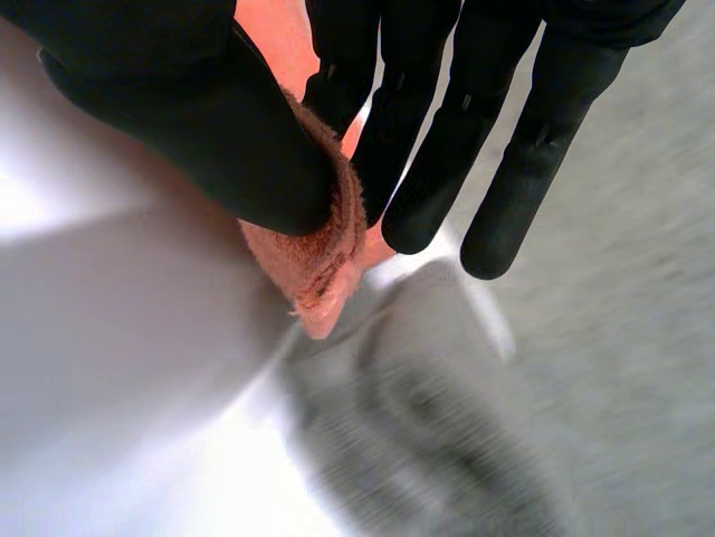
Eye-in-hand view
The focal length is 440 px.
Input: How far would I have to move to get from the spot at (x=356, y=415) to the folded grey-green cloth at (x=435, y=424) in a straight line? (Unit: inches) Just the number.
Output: 1.4
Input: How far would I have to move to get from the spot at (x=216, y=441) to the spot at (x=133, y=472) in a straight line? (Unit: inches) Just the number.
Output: 1.4
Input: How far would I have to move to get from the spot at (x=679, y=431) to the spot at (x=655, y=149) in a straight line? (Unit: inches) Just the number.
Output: 14.5
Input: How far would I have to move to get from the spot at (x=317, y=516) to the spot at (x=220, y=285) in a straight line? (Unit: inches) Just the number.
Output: 4.6
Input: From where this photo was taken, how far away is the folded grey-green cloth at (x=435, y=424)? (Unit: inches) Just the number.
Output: 7.7
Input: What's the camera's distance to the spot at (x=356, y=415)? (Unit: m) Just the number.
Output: 0.201
